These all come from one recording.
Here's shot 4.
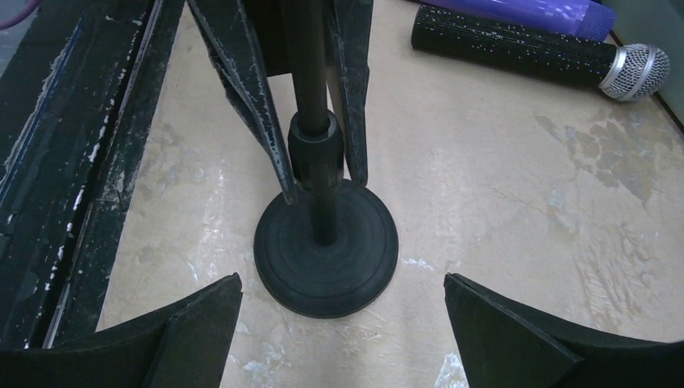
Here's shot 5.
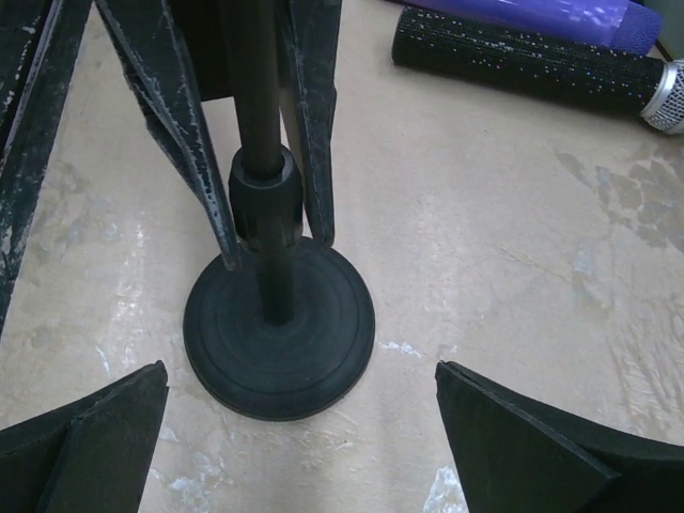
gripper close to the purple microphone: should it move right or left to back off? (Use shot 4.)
Left.
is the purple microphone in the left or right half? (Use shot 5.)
Right.
